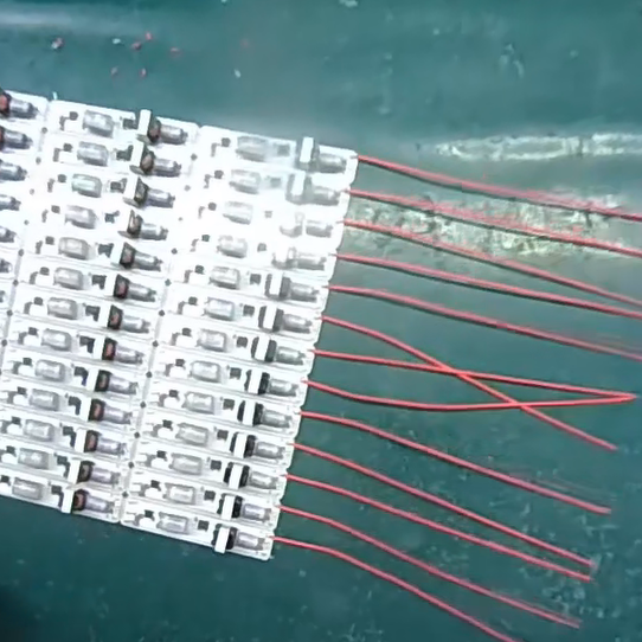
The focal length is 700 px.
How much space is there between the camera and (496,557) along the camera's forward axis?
1.059ft

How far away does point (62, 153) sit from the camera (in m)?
0.337

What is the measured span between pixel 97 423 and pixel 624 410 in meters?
0.240

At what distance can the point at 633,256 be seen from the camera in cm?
33.6

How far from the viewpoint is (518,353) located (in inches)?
13.03

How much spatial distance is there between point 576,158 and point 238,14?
16.6 centimetres

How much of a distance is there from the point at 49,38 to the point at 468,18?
0.193 metres

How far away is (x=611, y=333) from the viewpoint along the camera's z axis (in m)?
0.331

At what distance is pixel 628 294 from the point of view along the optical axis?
332mm

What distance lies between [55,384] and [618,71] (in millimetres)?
289

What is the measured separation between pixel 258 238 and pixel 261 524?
5.30 inches

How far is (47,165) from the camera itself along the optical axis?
33.7 centimetres

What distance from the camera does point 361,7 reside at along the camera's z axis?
0.347 meters

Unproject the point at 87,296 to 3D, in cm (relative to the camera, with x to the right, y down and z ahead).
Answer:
(-11.4, -1.0, 32.7)

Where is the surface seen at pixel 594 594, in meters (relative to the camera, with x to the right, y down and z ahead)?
(0.120, 0.125, 0.320)

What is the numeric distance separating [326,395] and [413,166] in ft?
0.364

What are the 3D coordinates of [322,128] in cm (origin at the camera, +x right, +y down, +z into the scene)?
(-0.3, -8.5, 34.0)

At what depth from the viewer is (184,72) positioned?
13.51 inches
